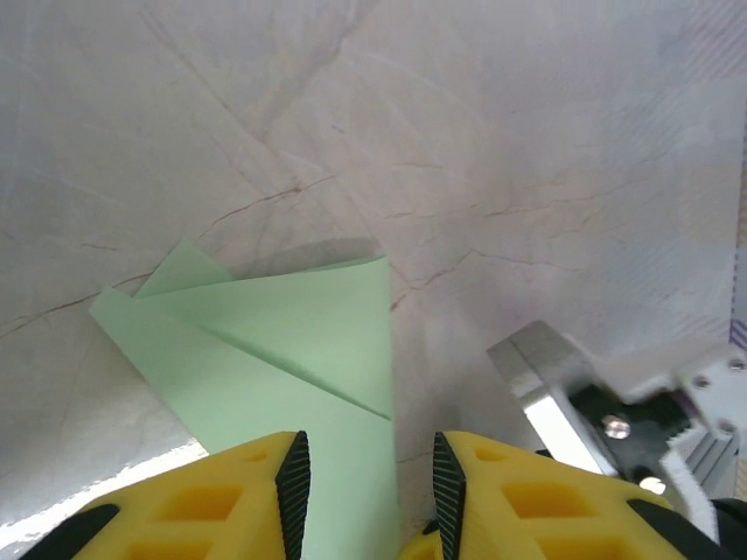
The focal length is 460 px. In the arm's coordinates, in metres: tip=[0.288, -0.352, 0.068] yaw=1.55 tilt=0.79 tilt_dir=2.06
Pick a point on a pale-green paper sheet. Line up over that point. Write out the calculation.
Pale-green paper sheet: at (231, 397)
Going straight down, the gripper lands at: (255, 394)
Offset right in the picture ≈ -0.007 m
Offset up in the picture ≈ 0.001 m
Picture right, in the arm's axes = (cos(yaw), sin(yaw)) = (cos(1.55), sin(1.55)) = (0.021, 1.000)
Picture up, in the arm's axes = (-sin(yaw), cos(yaw)) = (-1.000, 0.021)
Move = offset right × picture right + offset up × picture up = -0.007 × (0.021, 1.000) + 0.001 × (-1.000, 0.021) = (-0.001, -0.007) m
Target = tip + move = (0.288, -0.352) + (-0.001, -0.007) = (0.287, -0.359) m
Length of the move = √((-0.001)² + (-0.007)²) = 0.007 m
Already lined up (within 0.02 m)? 0.007 < 0.02, so yes
